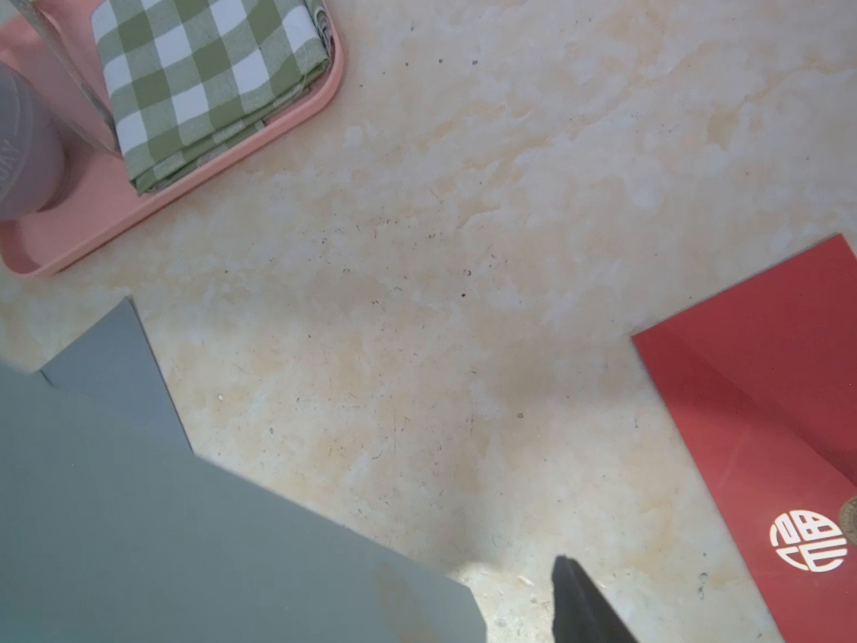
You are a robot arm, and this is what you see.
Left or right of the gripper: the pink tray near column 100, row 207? left
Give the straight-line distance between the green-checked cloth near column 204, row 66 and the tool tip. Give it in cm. around 34.1 cm
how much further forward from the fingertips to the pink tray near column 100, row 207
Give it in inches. around 9.1 in
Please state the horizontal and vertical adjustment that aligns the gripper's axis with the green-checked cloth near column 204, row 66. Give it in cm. left by 18.2 cm; up by 13.9 cm
